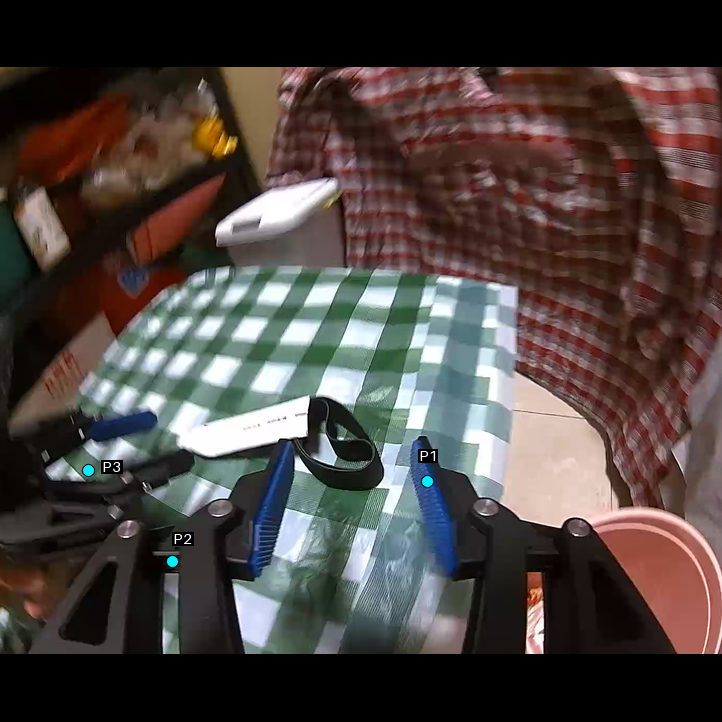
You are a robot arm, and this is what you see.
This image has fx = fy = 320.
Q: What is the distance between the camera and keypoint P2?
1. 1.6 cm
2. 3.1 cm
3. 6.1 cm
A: 3. 6.1 cm
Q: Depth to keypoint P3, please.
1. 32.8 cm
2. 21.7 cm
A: 2. 21.7 cm
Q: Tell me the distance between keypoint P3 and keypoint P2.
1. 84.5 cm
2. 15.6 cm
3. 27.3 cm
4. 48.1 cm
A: 3. 27.3 cm
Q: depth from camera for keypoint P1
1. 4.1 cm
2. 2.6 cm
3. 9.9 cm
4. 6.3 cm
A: 3. 9.9 cm
